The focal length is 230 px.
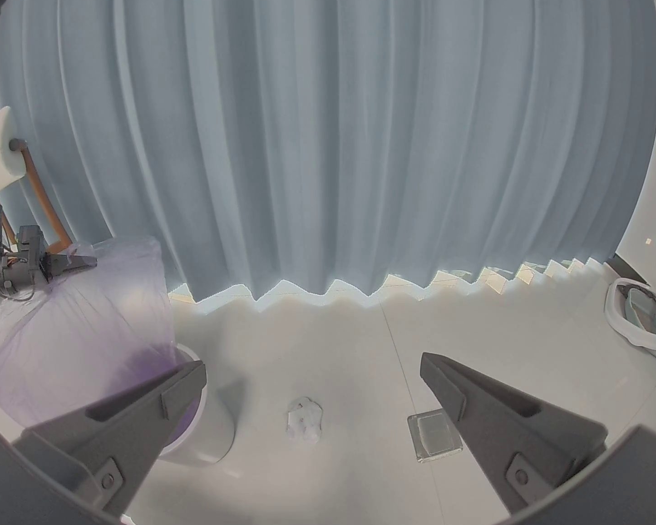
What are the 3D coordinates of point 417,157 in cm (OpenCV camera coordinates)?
(24.4, -28.0, 58.2)

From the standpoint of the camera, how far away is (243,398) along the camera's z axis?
1.810 ft

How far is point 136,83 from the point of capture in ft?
1.162

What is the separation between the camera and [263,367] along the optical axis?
2.055ft

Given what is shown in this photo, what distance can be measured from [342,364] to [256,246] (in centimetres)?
42.5

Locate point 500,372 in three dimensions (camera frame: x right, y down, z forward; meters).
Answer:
(0.516, 0.330, 0.577)

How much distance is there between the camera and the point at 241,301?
825 millimetres

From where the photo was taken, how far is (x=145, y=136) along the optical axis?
1.418ft

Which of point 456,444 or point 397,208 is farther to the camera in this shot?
point 397,208

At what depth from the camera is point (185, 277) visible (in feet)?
2.270

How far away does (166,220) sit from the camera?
1.872 feet

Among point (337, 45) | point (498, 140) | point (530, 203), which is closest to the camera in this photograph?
point (337, 45)

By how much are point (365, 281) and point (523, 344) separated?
592 millimetres

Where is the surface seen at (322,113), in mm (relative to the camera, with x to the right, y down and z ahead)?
(-10, -330, 468)

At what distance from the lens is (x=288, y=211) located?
0.667 metres

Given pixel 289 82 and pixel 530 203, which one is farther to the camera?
pixel 530 203

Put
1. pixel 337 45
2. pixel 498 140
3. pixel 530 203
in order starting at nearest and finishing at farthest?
pixel 337 45 < pixel 498 140 < pixel 530 203

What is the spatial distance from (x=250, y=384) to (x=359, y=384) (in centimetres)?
29.3

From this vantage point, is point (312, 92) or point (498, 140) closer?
point (312, 92)

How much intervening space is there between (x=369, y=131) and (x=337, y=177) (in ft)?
0.482

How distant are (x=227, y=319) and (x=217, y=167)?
496 millimetres

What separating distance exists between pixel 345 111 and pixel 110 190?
69.7 cm

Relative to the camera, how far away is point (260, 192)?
61.9 cm
